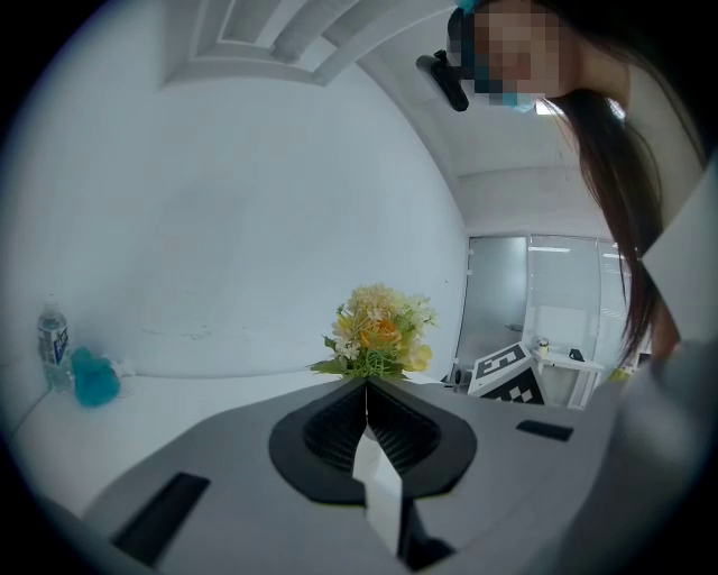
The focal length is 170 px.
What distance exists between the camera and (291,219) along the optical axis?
500mm

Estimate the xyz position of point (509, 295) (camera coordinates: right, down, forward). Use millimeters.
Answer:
(2006, 102, 1841)

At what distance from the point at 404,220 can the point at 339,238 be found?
519 mm

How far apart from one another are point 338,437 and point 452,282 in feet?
6.563

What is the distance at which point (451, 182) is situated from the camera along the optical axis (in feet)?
6.727

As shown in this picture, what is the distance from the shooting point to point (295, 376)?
1.662 feet

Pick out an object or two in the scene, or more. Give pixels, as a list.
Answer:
- flowers (378, 332)

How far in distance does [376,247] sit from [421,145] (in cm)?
111.5

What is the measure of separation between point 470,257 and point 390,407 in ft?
8.869

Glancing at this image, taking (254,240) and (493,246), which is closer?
(254,240)

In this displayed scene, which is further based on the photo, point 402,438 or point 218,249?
point 218,249

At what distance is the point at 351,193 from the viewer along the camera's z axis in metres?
0.662

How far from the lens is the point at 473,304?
213.1 centimetres

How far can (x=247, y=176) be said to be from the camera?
0.384 meters

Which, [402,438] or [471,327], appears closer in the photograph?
[402,438]

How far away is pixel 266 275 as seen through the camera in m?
0.467

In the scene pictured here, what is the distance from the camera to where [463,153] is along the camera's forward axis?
5.786ft

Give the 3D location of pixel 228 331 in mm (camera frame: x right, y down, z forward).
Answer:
(-370, 122, 397)
